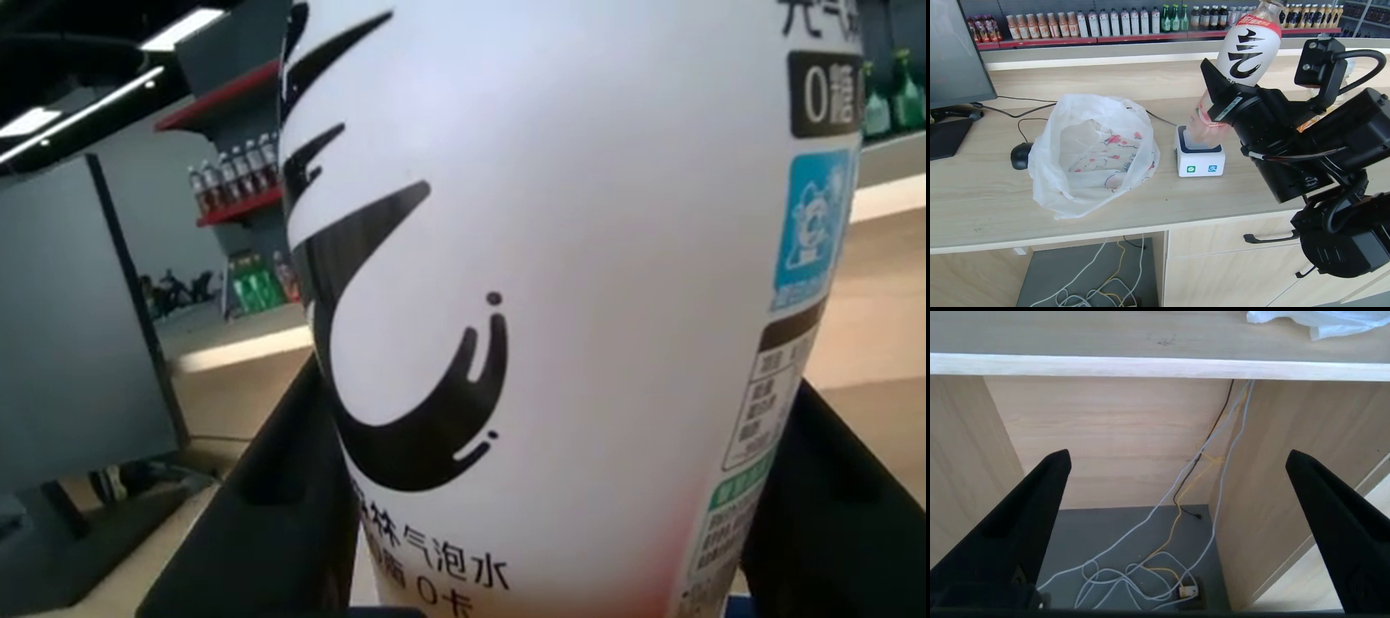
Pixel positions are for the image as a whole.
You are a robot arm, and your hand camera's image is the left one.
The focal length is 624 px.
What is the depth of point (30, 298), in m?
0.57
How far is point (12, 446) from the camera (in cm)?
62.7
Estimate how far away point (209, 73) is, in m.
2.32
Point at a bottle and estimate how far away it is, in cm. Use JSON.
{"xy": [551, 324], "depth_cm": 6.1}
